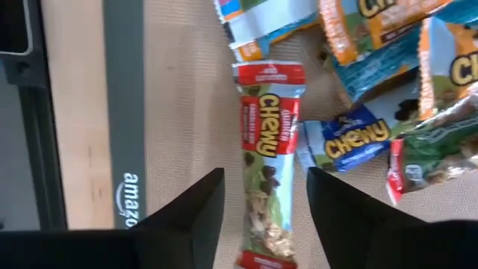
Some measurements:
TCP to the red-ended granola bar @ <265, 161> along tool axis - 2 cm
